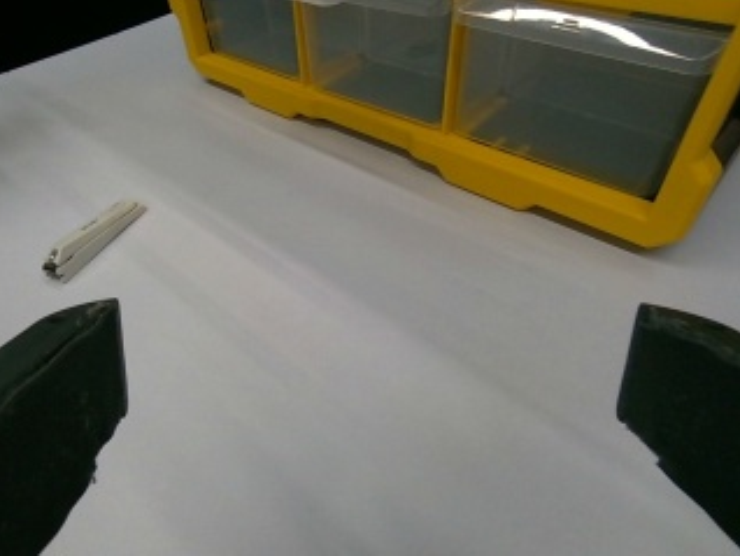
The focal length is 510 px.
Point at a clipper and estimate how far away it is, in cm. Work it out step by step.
Position in the image: (89, 240)
Opposite edges: (49, 275), (132, 200)
Apparent size = sqrt((132 - 49)**2 + (275 - 200)**2) = 112 px
Physical size ~ 6.7 cm
Distance = focal length * physical size / apparent size = 510 * 6.7 / 112 = 30.5 cm
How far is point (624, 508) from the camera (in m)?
0.17
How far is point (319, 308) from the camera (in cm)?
24.8
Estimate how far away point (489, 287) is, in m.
0.25
